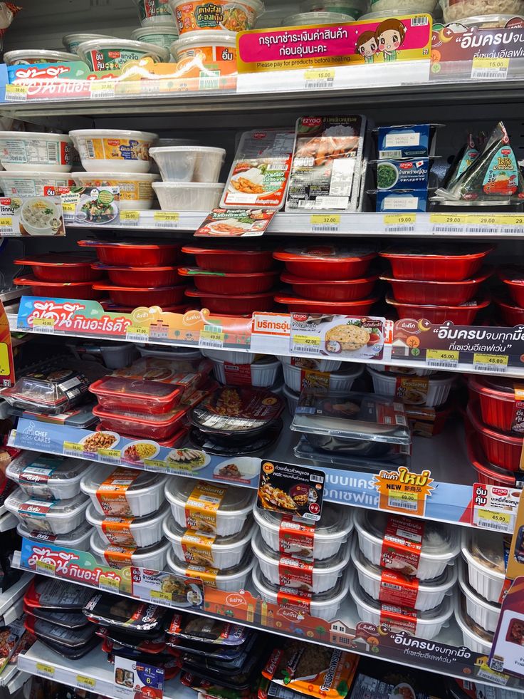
For the red plastic bowl near x=434, y=265 versus the clear plastic lid near x=351, y=416, closer to the camera is the red plastic bowl.
Taking its longest dimension, the red plastic bowl near x=434, y=265 measures about 164 millimetres.
The estimated width of the fried chicken meal package near x=327, y=164 is 121 millimetres.
